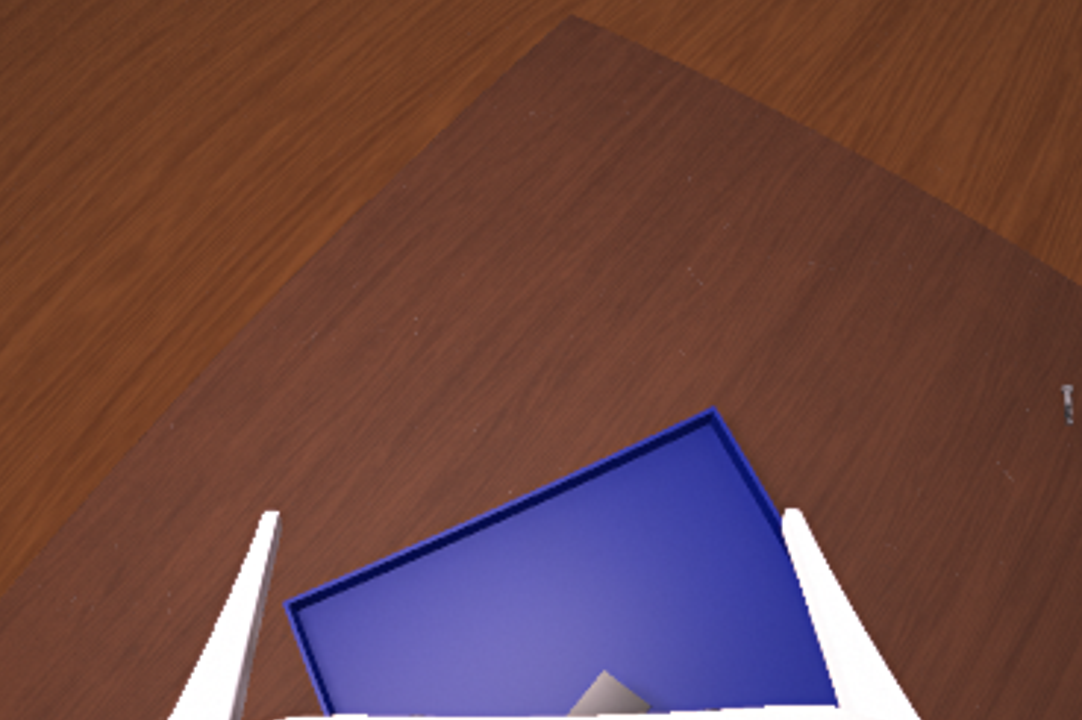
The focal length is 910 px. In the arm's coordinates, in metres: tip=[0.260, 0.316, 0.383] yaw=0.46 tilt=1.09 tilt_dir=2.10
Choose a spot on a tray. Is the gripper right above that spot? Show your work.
Tray: pixel (580, 598)
Where the gripper would land if it went straight down: (576, 705)
Error right in the image ≈ 0.002 m
Error up in the image ≈ 0.064 m
Image right, in the arm's axes = (cos(yaw), sin(yaw)) = (cos(0.46), sin(0.46)) = (0.896, 0.444)
Image up, in the arm's axes = (-sin(yaw), cos(yaw)) = (-0.444, 0.896)
Move = error right · image right + error up · image up = 0.002 · (0.896, 0.444) + 0.064 · (-0.444, 0.896) = (-0.027, 0.058) m
Goal = tip + move = (0.260, 0.316) + (-0.027, 0.058) = (0.233, 0.374) m
Length of the move = √((-0.027)² + 0.058²) = 0.064 m
Lined up (within 0.02 m)? 0.064 ≥ 0.02, so no
